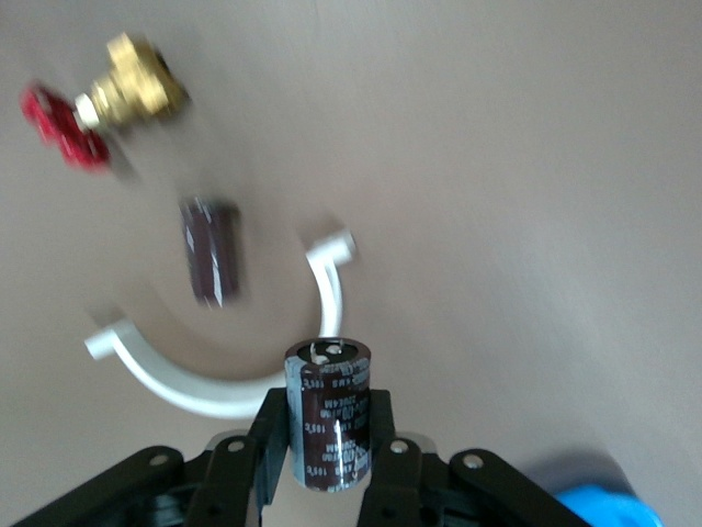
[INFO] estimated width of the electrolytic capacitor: 2.8 cm
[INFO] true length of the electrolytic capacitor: 5.2 cm
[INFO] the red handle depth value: 23.5 cm
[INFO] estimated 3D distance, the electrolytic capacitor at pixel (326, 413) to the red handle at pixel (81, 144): 20.7 cm
